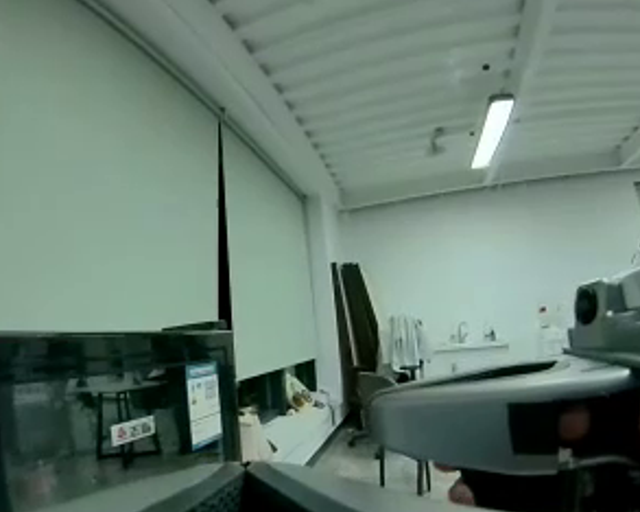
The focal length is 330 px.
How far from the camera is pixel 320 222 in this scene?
3.913m

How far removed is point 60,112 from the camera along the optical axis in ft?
3.199

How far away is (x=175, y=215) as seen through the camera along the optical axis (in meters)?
1.603

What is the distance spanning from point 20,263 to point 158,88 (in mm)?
1272

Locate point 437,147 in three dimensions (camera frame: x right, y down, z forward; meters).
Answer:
(1.133, -1.030, 3.156)

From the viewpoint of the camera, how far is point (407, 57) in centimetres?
246.6

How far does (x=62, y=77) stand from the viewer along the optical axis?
994mm

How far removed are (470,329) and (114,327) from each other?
4.032 m

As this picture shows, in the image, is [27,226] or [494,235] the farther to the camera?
[494,235]

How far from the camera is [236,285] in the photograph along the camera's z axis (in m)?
2.087

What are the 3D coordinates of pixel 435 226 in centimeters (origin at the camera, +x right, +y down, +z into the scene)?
(154.0, -40.4, 446.3)

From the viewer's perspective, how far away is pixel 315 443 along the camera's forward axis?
2.455 m

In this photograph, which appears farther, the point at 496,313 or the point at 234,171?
the point at 496,313

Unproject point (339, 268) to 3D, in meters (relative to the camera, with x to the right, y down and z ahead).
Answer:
(0.230, 0.136, 3.865)

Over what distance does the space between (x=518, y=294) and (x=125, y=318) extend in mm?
4354

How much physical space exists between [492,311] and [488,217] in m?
1.213

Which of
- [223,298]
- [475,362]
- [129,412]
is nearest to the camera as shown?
[129,412]

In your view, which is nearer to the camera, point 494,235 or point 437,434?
point 437,434

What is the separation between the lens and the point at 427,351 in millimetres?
3064

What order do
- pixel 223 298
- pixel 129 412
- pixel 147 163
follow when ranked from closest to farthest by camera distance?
pixel 129 412 < pixel 147 163 < pixel 223 298

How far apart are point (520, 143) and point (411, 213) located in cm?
160.9

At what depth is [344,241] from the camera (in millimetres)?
4679

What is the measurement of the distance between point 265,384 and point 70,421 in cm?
263.3
